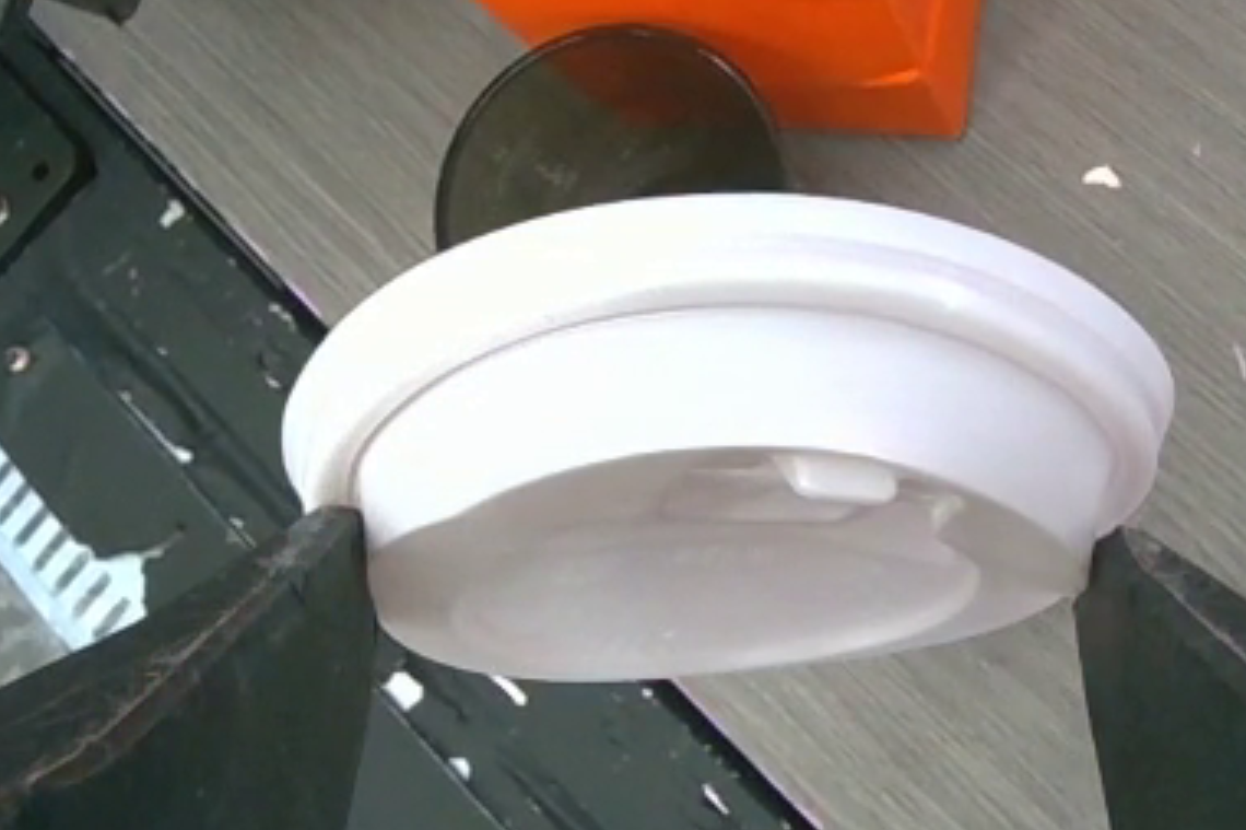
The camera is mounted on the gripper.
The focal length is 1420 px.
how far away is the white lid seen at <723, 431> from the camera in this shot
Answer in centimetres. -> 11.8 centimetres
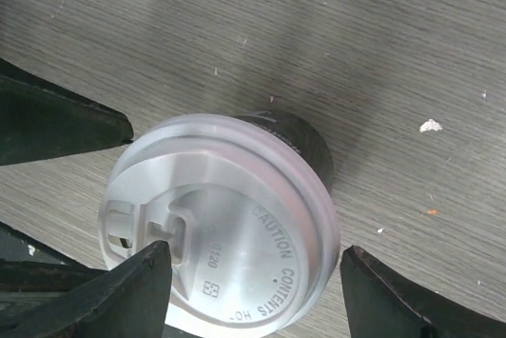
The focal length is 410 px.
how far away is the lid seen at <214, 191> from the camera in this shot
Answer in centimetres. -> 13.0 centimetres
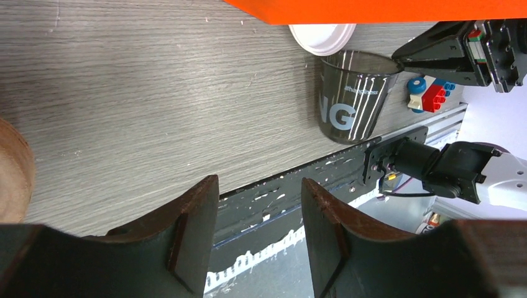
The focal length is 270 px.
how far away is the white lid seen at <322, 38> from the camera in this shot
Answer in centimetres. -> 29.8 centimetres
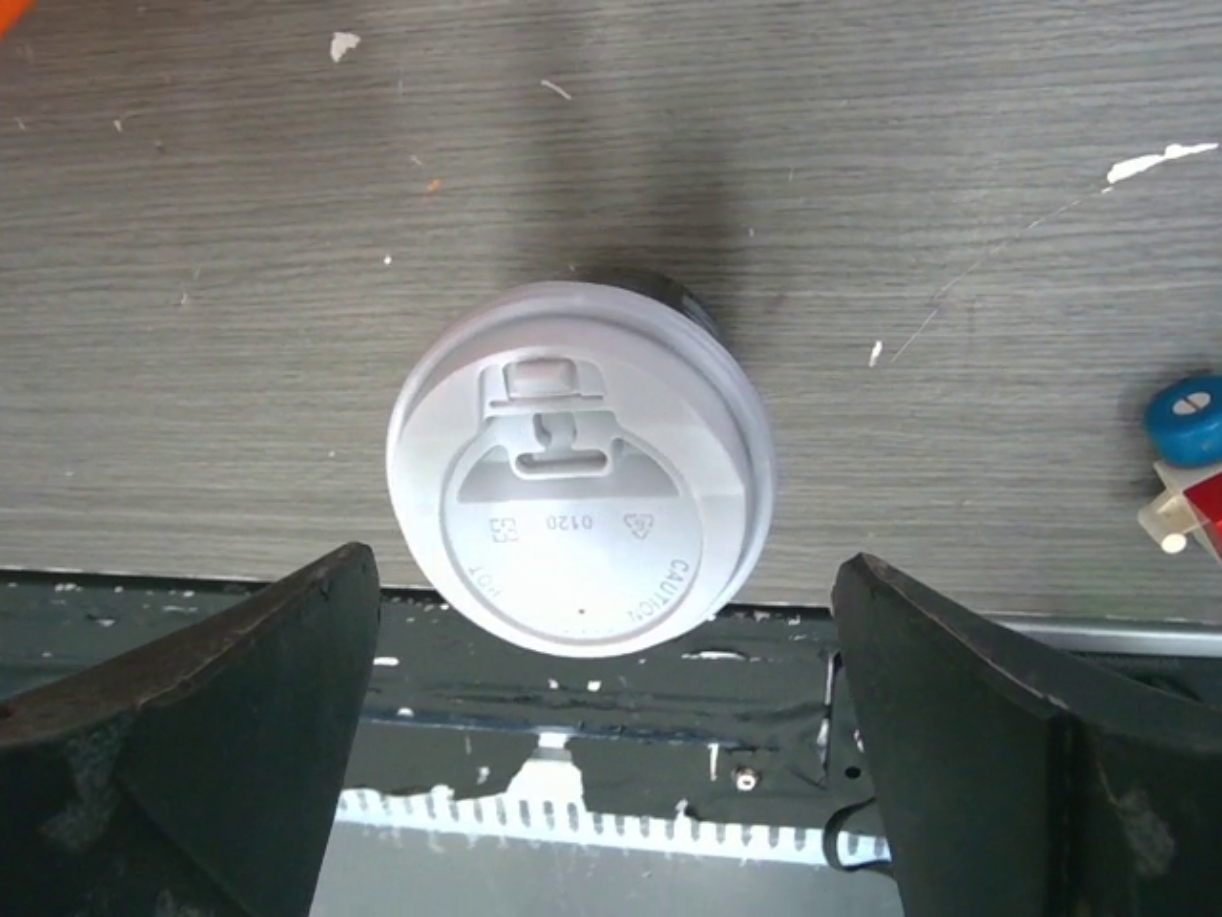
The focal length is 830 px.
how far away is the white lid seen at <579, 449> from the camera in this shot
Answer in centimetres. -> 17.3 centimetres
